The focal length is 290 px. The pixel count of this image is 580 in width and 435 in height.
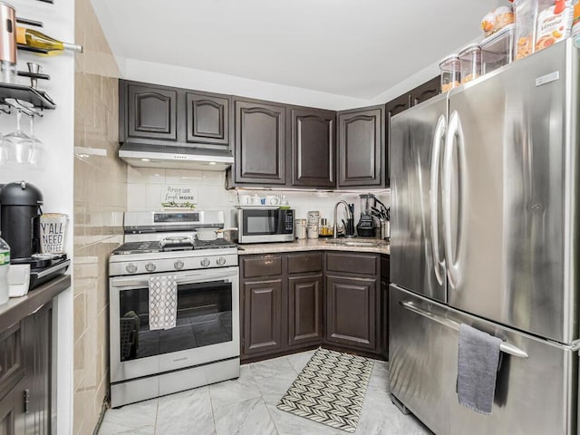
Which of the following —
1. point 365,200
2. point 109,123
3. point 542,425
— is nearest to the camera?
point 542,425

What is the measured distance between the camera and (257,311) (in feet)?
7.55

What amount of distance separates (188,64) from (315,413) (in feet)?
9.67

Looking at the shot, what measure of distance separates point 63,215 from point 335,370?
2.04 m

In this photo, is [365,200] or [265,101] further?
[365,200]

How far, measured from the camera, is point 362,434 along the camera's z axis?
5.27 ft

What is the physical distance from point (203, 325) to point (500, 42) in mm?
2356

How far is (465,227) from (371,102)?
255 cm

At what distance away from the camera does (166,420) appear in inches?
67.7

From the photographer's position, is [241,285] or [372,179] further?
[372,179]

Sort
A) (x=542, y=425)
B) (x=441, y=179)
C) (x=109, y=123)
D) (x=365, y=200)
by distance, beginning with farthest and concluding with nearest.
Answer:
(x=365, y=200)
(x=109, y=123)
(x=441, y=179)
(x=542, y=425)

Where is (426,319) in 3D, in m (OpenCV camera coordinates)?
(0.73, 0.55, 1.56)

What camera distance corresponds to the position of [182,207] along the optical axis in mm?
2645

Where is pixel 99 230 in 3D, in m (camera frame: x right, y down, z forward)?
(-1.09, 0.08, 1.65)

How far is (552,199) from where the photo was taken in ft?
3.29

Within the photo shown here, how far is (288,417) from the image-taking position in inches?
68.5

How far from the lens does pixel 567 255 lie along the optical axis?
970 mm

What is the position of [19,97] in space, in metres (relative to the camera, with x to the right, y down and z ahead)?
(-0.97, -0.43, 1.03)

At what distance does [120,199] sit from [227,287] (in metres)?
1.12

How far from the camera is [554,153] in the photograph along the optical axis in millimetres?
992

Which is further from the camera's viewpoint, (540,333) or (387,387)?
(387,387)

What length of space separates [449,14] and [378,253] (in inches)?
68.0

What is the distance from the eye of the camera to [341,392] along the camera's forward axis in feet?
6.46
